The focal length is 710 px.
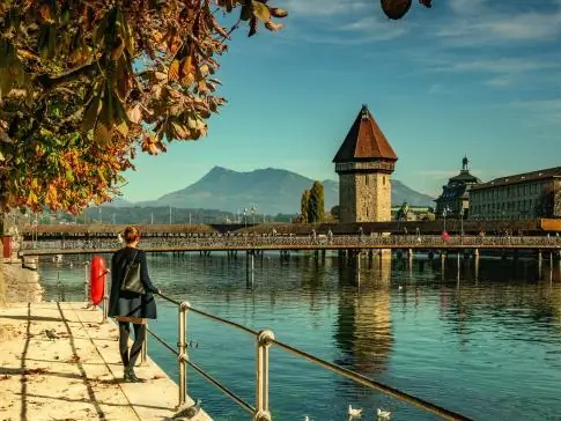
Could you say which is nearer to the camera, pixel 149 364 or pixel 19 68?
pixel 19 68

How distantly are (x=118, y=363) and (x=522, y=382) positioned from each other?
17048mm

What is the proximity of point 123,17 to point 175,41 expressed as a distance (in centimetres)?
117

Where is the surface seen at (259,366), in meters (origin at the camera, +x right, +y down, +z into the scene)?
(-0.16, 1.21, 5.52)

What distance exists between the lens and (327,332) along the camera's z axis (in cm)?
3373

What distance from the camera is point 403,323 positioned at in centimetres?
3743

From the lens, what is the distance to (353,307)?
44.6 m

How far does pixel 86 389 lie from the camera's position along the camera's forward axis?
355 inches

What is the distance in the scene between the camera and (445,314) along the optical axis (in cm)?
4142

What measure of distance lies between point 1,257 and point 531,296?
4229cm

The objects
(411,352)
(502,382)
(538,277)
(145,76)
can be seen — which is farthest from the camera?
(538,277)

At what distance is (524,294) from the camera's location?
5310cm

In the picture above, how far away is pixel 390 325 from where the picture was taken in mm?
36728

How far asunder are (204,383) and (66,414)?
14175 mm

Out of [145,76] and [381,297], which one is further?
[381,297]

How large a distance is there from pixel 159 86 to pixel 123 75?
5.05ft

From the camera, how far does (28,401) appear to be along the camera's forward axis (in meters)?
8.36

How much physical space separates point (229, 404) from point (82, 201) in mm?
6898

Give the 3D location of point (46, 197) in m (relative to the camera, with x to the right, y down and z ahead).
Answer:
(-5.62, -0.32, 16.94)

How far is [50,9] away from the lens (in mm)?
3599

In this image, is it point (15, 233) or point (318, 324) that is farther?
point (15, 233)

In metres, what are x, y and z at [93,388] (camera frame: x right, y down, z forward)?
(-2.41, 2.28, 9.05)

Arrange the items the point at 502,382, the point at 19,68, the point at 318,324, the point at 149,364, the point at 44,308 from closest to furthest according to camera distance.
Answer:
1. the point at 19,68
2. the point at 149,364
3. the point at 44,308
4. the point at 502,382
5. the point at 318,324
